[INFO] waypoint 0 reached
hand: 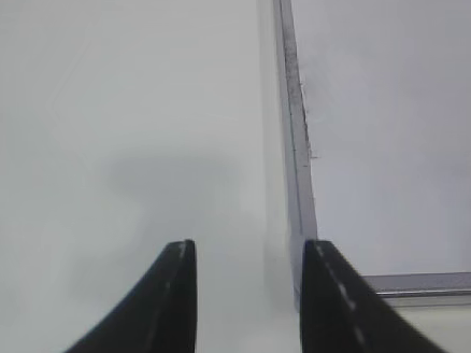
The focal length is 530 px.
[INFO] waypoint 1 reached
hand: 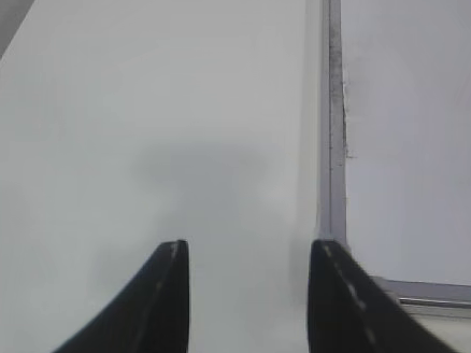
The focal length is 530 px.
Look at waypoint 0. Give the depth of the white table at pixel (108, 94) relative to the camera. About 47.1 cm
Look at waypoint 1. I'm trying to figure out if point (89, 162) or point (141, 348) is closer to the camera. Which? Point (141, 348)
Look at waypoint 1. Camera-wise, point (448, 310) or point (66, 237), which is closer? Point (448, 310)
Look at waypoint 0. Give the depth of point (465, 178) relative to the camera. About 37.8 cm
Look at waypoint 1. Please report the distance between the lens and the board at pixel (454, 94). About 42.7 cm
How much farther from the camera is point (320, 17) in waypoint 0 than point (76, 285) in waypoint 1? 14.0 cm
